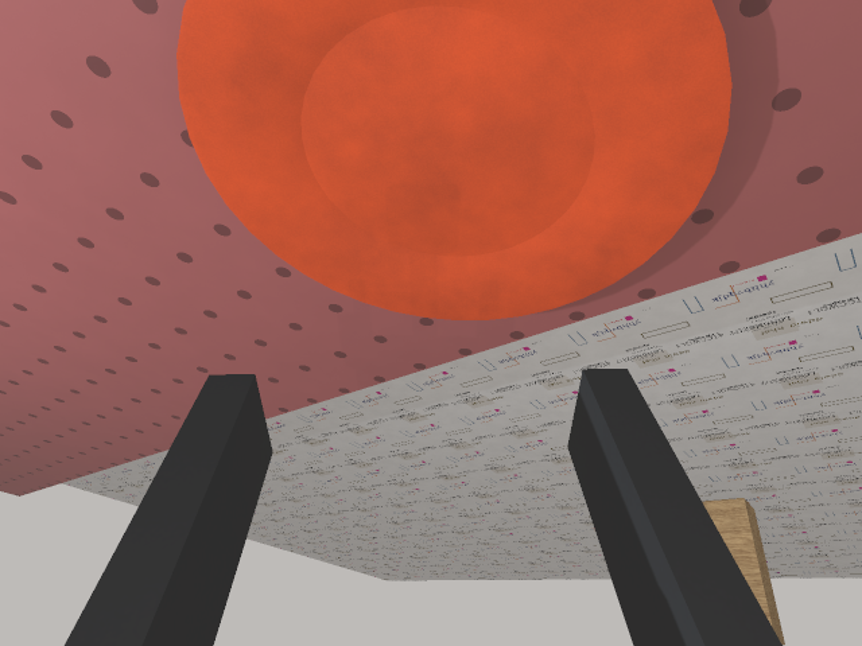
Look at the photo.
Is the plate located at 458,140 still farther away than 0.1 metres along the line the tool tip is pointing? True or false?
True
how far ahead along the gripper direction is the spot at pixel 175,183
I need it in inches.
9.2 inches or so.
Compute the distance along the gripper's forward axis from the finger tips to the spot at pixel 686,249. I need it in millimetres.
The spot at pixel 686,249: 200 millimetres.
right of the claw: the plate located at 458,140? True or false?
True
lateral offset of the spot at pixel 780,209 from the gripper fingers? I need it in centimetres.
Best guess: 19.5 centimetres right.
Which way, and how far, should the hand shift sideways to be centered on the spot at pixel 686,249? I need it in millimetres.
For the spot at pixel 686,249: 161 millimetres right.
